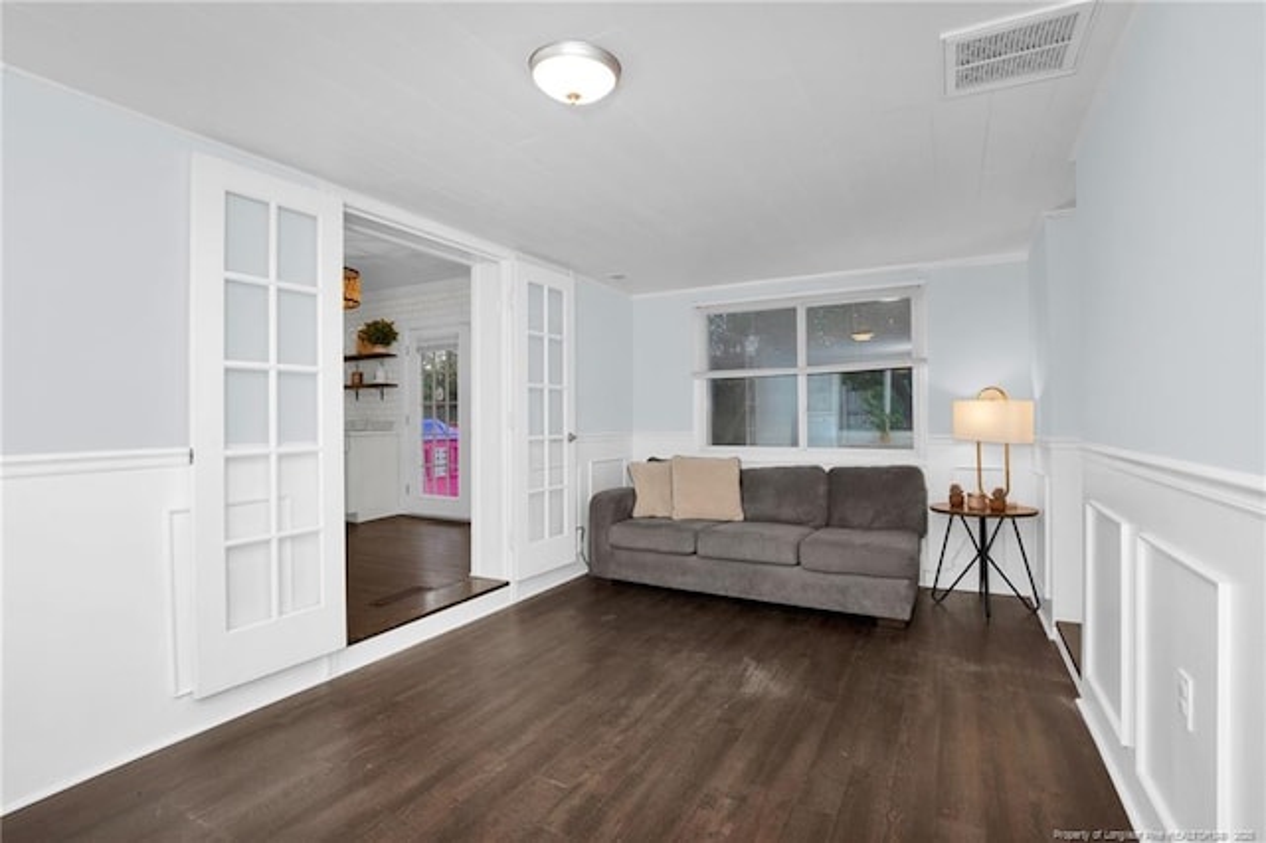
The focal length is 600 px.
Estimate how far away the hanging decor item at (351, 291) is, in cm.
412.5
